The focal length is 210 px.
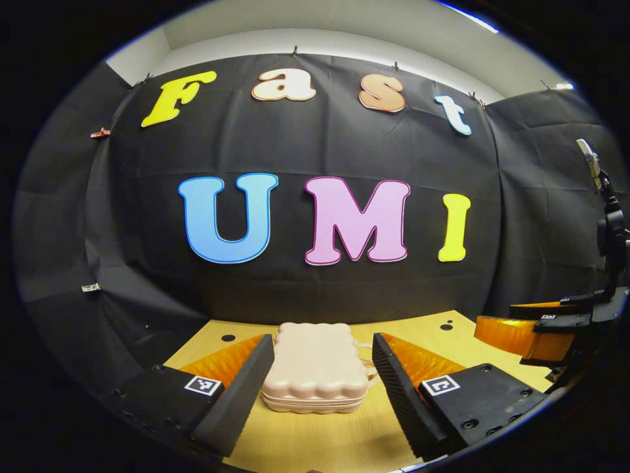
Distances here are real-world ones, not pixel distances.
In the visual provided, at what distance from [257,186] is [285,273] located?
0.996 ft

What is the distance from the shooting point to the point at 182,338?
24.92 inches

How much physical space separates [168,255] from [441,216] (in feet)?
3.120

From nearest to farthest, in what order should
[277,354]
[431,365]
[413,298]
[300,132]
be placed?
[431,365] < [277,354] < [300,132] < [413,298]

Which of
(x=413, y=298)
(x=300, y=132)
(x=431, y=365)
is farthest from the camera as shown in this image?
(x=413, y=298)

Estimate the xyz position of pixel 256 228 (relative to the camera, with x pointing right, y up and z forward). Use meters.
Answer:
(-0.166, 0.025, 0.583)

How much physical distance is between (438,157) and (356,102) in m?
0.362

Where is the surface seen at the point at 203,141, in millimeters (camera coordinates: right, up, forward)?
(-339, 326, 511)

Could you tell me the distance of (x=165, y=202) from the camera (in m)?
0.528

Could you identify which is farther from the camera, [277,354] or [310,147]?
[310,147]

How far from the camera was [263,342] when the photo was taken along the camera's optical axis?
0.409ft

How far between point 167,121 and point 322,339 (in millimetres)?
865

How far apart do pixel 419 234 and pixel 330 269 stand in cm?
33.6

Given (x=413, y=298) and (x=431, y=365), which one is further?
(x=413, y=298)

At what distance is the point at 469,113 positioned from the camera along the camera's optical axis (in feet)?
1.948

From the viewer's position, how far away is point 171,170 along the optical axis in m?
0.511

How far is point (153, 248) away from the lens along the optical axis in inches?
21.62

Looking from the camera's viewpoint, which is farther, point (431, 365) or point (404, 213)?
point (404, 213)

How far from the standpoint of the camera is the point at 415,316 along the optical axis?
73.3 centimetres

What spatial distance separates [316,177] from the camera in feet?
1.894

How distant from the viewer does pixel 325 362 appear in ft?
1.024

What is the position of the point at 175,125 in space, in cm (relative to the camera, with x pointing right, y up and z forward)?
(-46.0, 41.3, 48.0)

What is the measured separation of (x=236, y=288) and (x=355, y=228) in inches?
16.76
